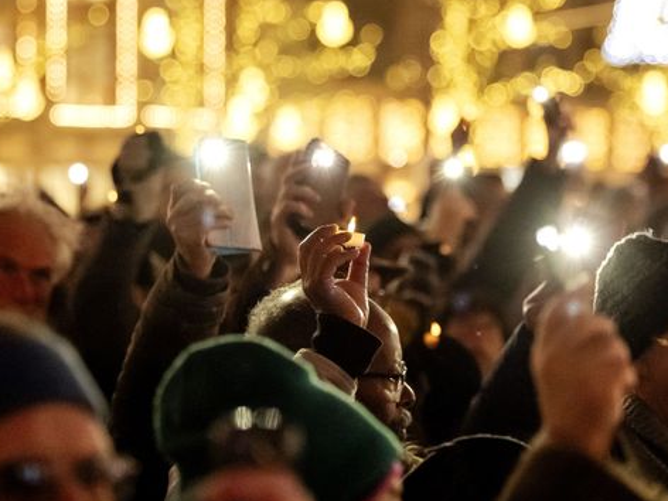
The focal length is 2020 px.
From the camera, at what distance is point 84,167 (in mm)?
11497

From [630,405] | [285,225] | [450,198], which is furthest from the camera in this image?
[450,198]

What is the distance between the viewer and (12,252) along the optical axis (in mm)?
7001

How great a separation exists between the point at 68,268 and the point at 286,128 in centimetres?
3590

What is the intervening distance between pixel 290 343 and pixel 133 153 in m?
3.06

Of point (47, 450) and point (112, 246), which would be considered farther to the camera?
point (112, 246)

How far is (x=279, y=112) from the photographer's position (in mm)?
46561

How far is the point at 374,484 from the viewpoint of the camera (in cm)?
335

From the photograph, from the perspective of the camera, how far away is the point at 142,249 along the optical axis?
273 inches

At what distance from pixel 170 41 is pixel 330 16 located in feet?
23.9

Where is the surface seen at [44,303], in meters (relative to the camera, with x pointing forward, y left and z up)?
(7.10, 1.01, -0.19)

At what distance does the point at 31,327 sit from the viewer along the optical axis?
2.88 meters

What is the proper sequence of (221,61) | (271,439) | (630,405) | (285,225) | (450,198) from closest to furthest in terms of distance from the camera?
(271,439), (630,405), (285,225), (450,198), (221,61)

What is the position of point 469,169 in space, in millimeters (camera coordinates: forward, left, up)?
(10463, -703, 423)

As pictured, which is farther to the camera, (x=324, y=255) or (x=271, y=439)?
(x=324, y=255)

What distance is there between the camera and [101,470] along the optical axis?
106 inches

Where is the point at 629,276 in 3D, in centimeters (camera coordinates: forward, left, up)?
(526, -77, -7)

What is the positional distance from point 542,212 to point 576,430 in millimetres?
5090

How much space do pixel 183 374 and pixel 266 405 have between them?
0.53 ft

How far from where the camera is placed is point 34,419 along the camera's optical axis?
2.70 metres

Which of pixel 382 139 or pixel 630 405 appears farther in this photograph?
pixel 382 139

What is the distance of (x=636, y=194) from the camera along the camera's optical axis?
1414 cm

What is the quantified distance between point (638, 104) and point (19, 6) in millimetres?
17440
